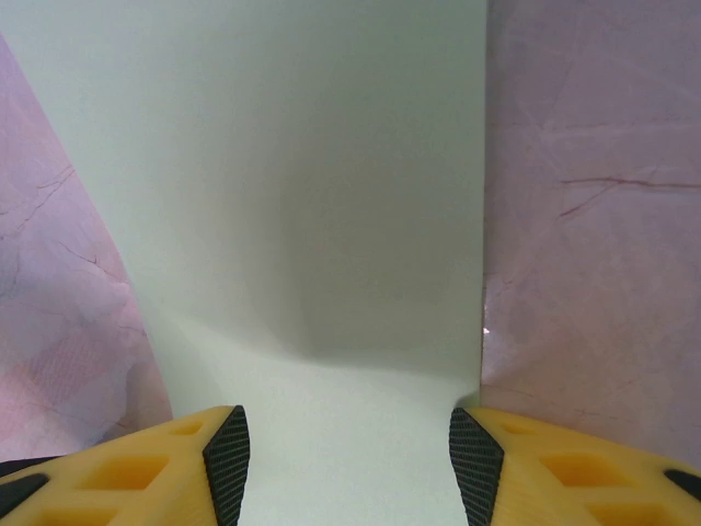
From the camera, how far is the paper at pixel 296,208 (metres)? 0.087 metres
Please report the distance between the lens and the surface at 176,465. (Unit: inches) 2.6 inches
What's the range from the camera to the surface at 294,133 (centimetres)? 8.0 centimetres
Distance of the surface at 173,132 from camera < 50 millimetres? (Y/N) N
